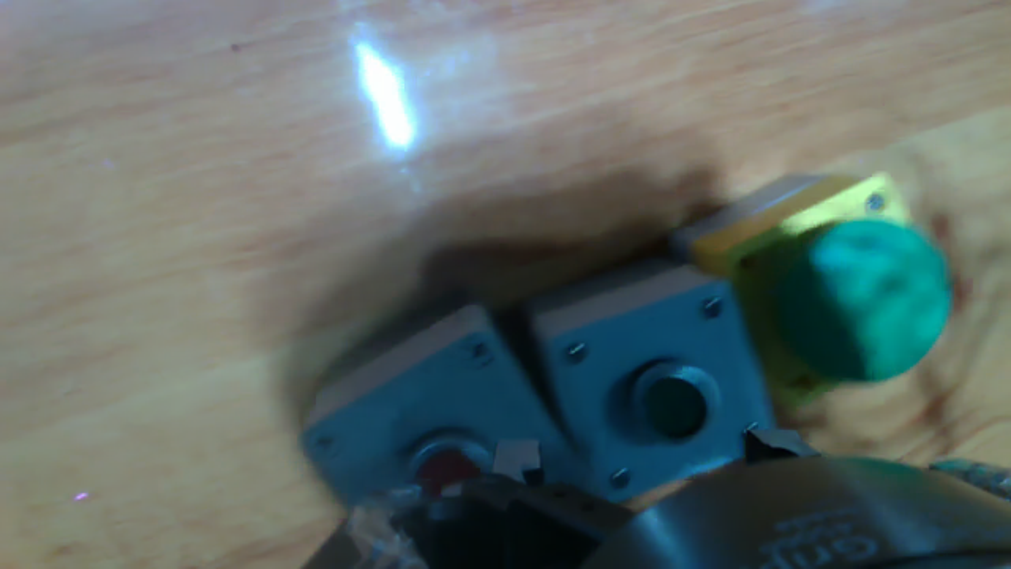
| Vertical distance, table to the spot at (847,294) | 9 centimetres |
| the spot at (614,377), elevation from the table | 7 centimetres |
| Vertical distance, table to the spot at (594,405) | 7 centimetres |
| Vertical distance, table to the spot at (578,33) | 0 centimetres |
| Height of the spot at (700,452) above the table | 7 centimetres |
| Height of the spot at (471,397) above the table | 8 centimetres |
